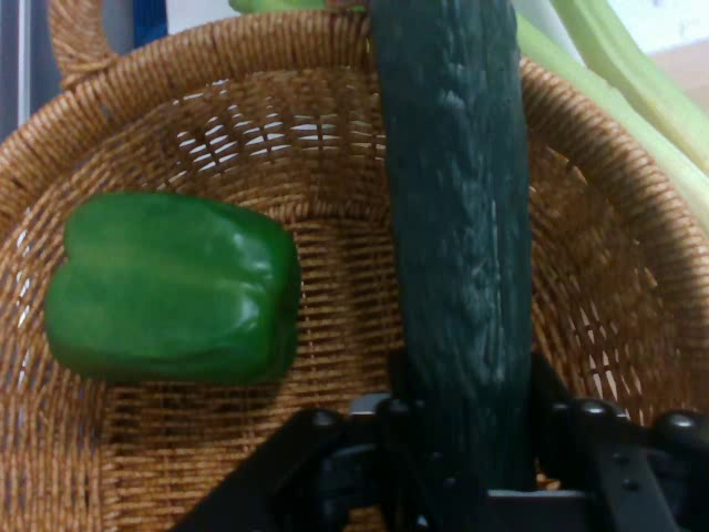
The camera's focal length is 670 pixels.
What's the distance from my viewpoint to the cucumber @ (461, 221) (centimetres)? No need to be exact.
15 cm.
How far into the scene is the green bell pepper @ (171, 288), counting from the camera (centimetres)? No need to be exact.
22 cm.
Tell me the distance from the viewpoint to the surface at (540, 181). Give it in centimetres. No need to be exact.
23 cm.
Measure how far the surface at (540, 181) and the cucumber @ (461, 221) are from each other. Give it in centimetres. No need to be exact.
9 cm.
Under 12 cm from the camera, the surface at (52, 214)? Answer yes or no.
No.
